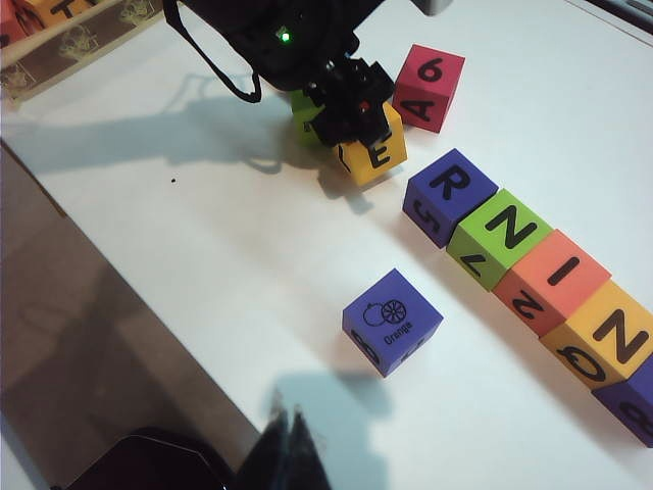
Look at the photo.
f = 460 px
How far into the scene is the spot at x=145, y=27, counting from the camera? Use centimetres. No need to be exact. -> 53 centimetres
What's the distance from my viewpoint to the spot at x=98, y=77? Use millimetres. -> 500 millimetres
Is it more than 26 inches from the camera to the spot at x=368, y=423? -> no
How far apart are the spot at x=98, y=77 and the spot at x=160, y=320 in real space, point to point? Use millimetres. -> 289 millimetres
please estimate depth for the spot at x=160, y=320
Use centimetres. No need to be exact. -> 38 centimetres
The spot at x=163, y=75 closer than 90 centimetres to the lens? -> yes
